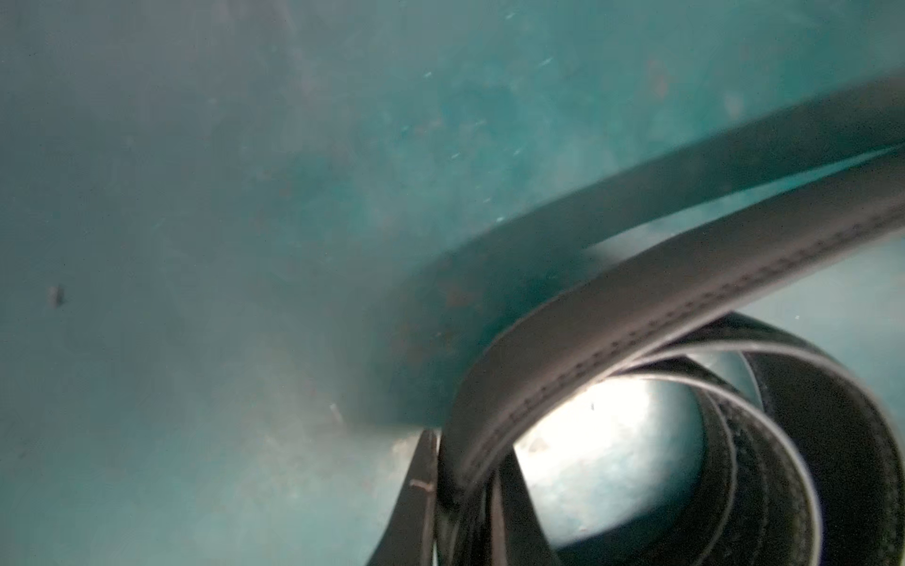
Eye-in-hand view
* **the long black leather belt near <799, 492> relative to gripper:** Right by 10.8 cm; down by 1.1 cm; back by 0.4 cm
